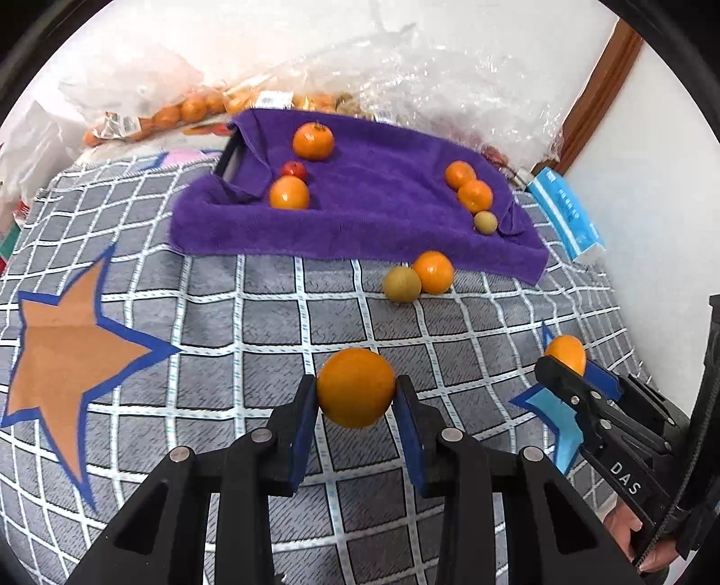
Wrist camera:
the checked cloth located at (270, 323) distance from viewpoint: 167 mm.
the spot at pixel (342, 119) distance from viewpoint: 280 mm.
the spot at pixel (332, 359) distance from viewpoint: 111 mm.
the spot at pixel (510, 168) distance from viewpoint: 381 mm.
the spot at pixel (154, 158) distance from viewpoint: 217 mm.
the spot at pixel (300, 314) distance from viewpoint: 176 mm.
